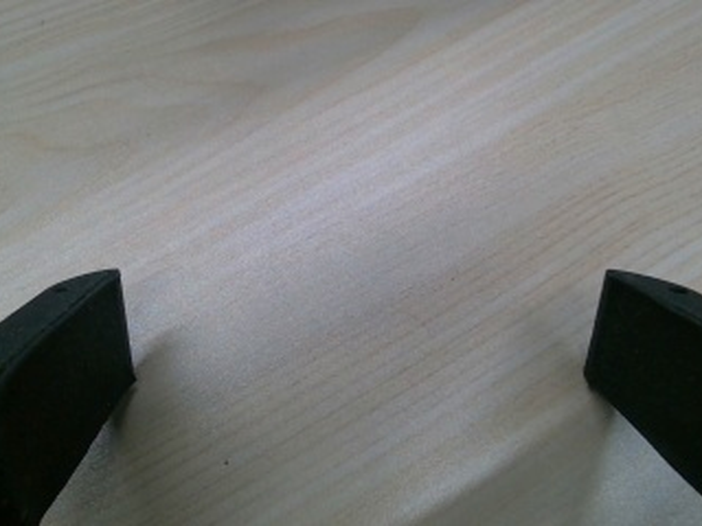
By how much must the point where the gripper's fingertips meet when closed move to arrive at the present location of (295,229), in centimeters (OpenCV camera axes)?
(-1.5, -1.6, 0.4)

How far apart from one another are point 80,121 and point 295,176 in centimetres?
6.5

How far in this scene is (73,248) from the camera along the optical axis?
112 millimetres

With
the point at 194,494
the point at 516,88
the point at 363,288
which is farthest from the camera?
the point at 516,88

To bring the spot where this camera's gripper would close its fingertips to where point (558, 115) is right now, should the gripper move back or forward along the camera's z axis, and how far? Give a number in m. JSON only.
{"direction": "forward", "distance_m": 0.024}

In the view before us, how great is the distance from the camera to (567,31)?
0.504ft

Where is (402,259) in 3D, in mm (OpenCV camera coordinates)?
(12, -1, 116)

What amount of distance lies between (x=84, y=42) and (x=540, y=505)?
17.5 cm

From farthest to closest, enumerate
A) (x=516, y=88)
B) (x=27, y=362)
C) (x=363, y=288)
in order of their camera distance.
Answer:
(x=516, y=88) → (x=363, y=288) → (x=27, y=362)

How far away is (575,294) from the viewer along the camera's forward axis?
0.373ft

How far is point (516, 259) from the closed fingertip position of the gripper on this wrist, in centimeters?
4.0

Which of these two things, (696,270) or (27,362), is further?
(696,270)

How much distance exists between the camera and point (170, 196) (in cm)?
12.0

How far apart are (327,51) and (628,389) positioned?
11.9 cm

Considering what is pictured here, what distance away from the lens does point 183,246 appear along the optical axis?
0.114m

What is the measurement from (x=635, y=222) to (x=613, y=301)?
0.051 metres

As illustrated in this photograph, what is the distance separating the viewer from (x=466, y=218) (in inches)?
4.79

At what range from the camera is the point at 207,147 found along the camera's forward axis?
128 mm

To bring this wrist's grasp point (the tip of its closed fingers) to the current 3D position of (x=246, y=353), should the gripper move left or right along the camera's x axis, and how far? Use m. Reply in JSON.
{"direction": "left", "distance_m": 0.024}

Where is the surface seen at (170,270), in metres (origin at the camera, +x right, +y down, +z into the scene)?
(-0.044, 0.002, 0.111)

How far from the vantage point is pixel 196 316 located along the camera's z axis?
10.7 cm

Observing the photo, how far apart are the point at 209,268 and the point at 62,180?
0.050m

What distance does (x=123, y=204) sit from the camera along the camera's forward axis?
4.67 inches

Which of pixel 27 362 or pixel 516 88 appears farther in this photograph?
pixel 516 88

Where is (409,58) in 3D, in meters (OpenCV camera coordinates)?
(0.017, -0.062, 0.146)
